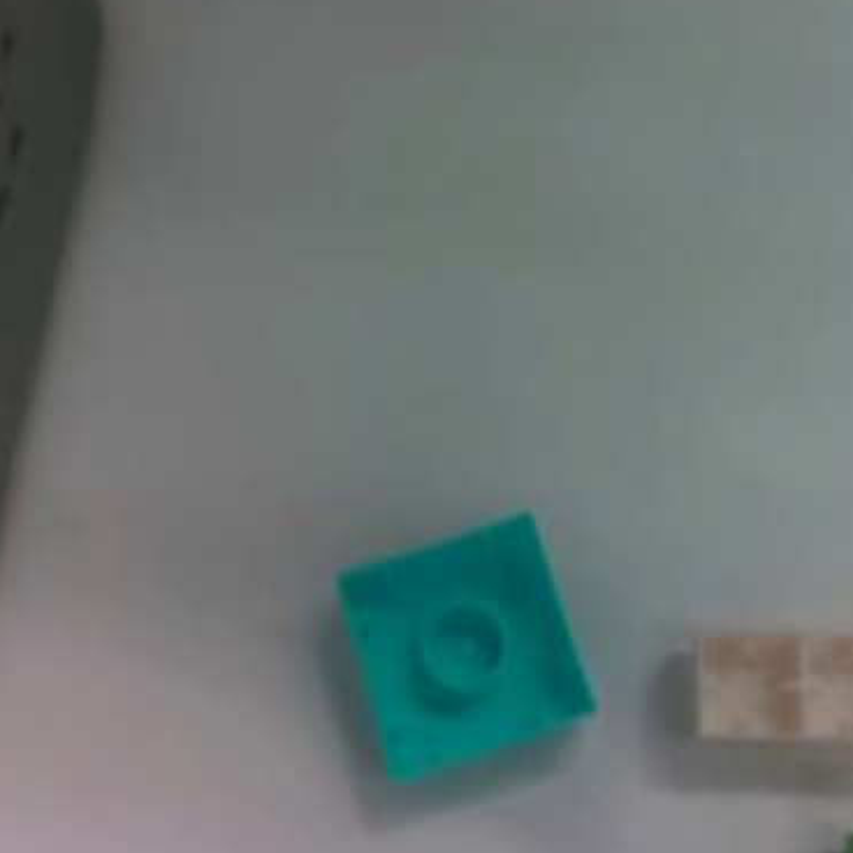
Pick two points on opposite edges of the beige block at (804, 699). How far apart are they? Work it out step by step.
Actual size ≈ 1.4 cm
Opposite edges: (804, 738), (806, 636)
Size in the image = √((806 - 804)² + (738 - 636)²) = 102 px
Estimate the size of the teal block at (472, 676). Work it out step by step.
Actual size ≈ 3.1 cm
Opposite edges: (429, 548), (497, 750)
Size in the image = √((497 - 429)² + (750 - 548)²) = 213 px
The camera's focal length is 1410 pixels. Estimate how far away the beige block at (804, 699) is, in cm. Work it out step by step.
Depth = focal length · actual size / size in the image = 1410 · 1.4 / 102 = 19.4 cm
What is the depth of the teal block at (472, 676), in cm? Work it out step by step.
Depth = focal length · actual size / size in the image = 1410 · 3.1 / 213 = 20.5 cm
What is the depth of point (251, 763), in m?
0.214
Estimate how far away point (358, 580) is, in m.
0.213
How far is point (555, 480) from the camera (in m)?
0.228
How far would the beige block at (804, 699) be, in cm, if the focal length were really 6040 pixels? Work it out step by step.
Depth = focal length · actual size / size in the image = 6040 · 1.4 / 102 = 82.9 cm
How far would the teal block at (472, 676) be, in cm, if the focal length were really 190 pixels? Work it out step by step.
Depth = focal length · actual size / size in the image = 190 · 3.1 / 213 = 2.8 cm
